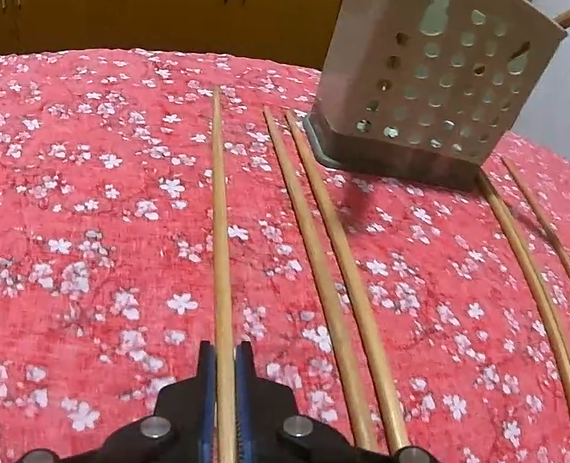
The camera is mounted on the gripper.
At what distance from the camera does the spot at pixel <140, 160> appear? 18.7 cm
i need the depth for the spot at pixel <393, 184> 23.1 cm
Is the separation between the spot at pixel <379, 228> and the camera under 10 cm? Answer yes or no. no
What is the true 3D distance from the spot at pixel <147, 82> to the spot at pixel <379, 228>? 18.9 cm
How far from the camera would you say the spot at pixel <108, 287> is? 13.2 cm
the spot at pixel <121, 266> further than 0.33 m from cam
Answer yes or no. no
